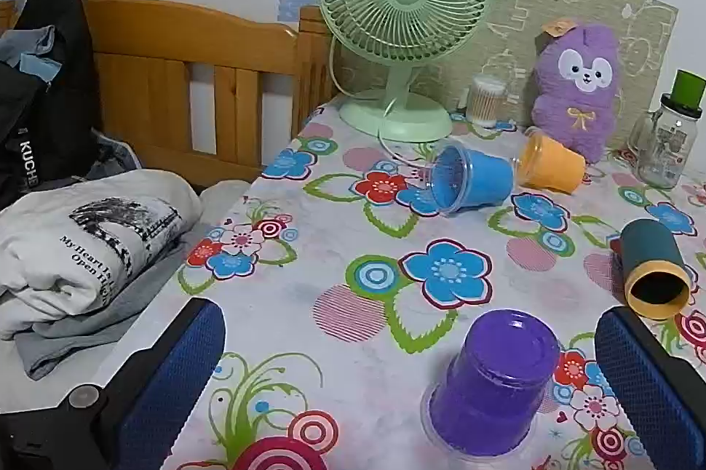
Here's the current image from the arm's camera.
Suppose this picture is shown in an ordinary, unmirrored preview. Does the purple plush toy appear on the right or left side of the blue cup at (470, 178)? Right
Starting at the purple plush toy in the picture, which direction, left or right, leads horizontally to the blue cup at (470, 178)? Left
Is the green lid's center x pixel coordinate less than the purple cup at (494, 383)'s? No
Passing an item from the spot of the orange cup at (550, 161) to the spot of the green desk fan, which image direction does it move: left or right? Left
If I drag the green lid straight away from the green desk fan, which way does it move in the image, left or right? Right
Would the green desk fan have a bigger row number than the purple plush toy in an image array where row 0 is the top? No
